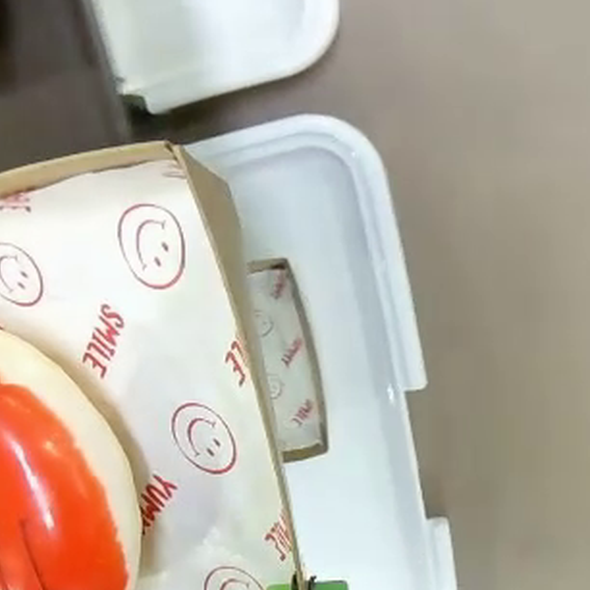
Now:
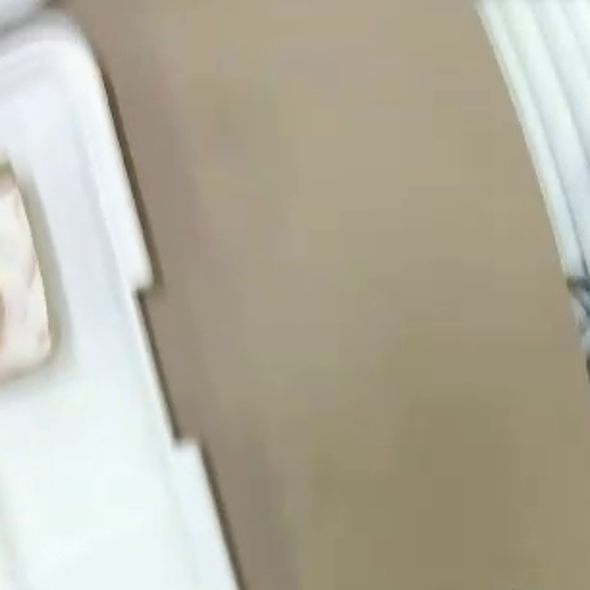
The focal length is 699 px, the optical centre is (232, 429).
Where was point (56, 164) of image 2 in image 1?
[333, 253]
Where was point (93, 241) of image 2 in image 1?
[363, 334]
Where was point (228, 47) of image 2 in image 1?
[507, 148]
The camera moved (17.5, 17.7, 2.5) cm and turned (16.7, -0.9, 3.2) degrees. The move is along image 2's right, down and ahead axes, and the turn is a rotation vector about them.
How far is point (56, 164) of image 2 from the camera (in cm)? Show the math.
In image 1: (333, 253)
Lens distortion: too large to triangulate
Depth by eye ≈ 40.5 cm
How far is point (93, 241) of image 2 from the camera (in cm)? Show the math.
In image 1: (363, 334)
Lens distortion: too large to triangulate
Depth by eye ≈ 41.1 cm
